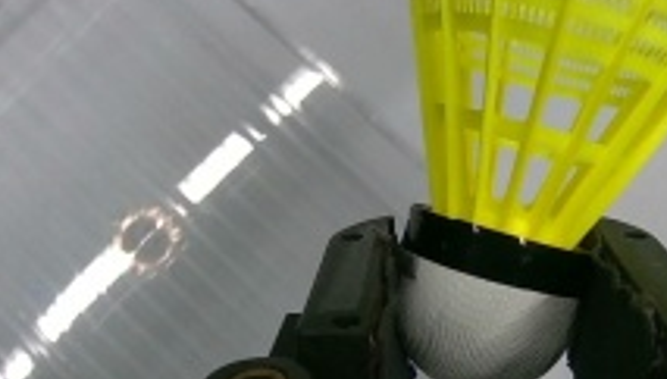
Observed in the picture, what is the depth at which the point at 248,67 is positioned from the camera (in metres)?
0.280

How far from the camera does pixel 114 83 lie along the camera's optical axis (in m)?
0.284

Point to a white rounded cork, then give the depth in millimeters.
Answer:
(480, 327), 86 millimeters

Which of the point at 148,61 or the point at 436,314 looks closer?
the point at 436,314

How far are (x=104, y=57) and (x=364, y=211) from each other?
0.390 feet

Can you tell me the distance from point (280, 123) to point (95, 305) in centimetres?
9.9

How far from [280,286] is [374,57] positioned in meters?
0.097

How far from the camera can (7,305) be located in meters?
0.271

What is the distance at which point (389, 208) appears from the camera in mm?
264

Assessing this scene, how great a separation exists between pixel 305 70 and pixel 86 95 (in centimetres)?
8.6

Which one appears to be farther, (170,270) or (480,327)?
(170,270)

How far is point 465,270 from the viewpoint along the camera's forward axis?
8.5cm

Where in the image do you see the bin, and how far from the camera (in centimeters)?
(73,173), 27.8 centimeters

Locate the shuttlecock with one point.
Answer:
(605,32)

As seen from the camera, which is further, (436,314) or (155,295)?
(155,295)

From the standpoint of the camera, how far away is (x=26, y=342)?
0.878 feet

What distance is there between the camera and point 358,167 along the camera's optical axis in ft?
0.881

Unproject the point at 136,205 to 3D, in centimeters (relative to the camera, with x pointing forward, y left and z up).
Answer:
(27.4, 7.5, -0.7)

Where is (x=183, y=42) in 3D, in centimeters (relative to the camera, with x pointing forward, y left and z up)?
(28.5, 5.8, 5.7)

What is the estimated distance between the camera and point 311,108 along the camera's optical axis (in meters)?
0.275
